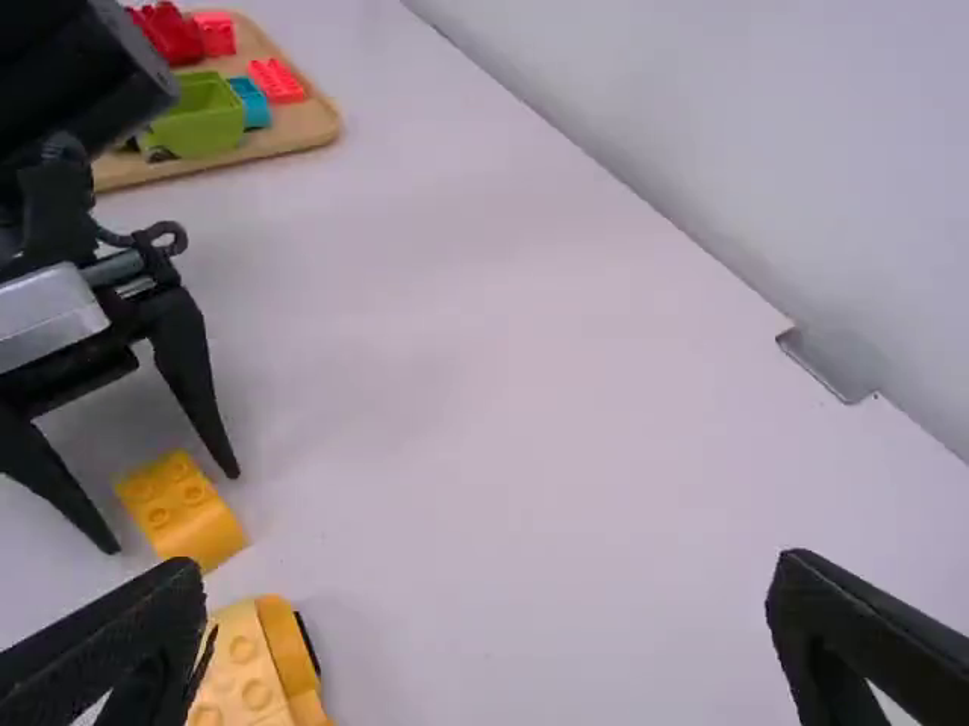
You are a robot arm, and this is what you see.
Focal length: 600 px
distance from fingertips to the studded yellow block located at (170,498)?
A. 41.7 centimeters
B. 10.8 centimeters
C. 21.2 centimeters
C
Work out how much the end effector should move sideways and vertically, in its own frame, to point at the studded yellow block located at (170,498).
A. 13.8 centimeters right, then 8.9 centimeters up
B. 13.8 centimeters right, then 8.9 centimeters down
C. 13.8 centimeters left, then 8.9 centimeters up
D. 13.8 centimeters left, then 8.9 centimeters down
D
